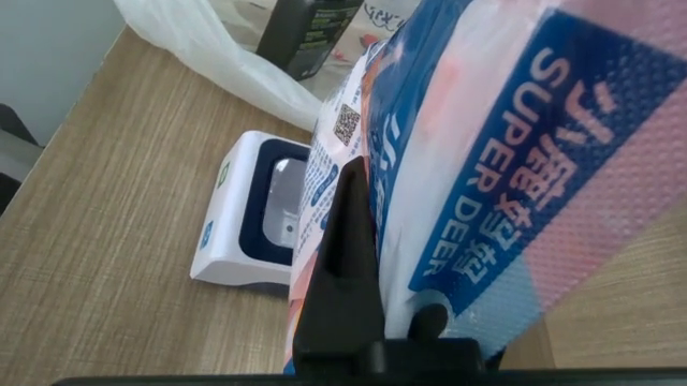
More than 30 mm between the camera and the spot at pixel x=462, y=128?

yep

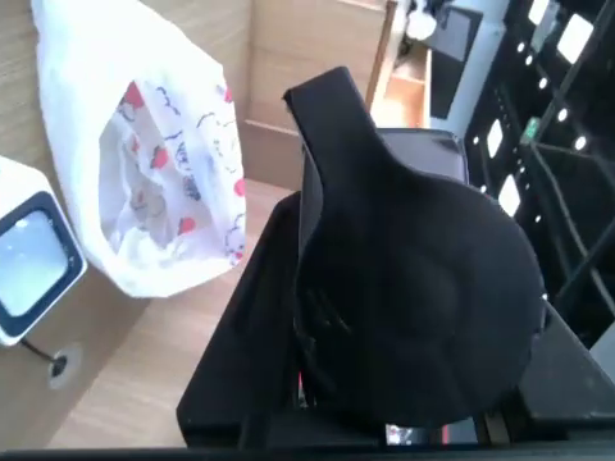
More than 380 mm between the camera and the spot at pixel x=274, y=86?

yep

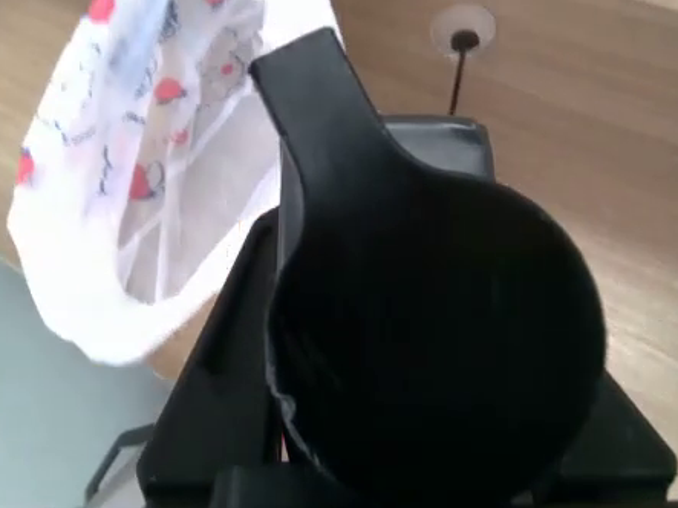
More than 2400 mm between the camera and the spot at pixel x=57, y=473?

nope

